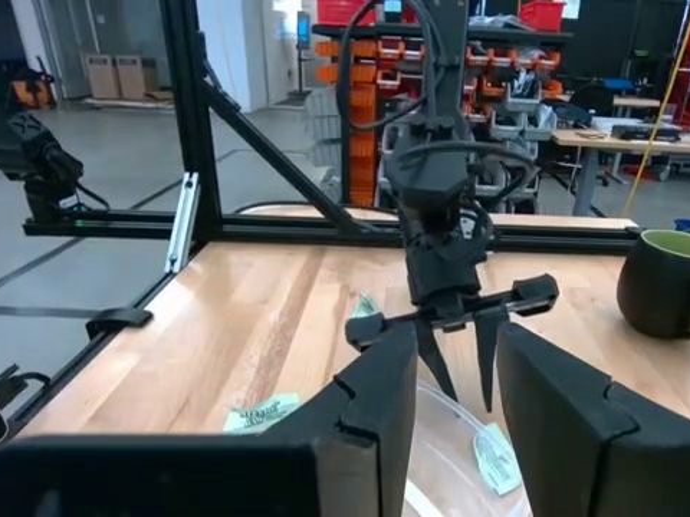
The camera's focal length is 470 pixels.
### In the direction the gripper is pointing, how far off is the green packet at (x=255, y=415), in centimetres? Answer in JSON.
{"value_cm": 21.7}

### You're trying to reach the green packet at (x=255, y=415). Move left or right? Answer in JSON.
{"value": "left"}

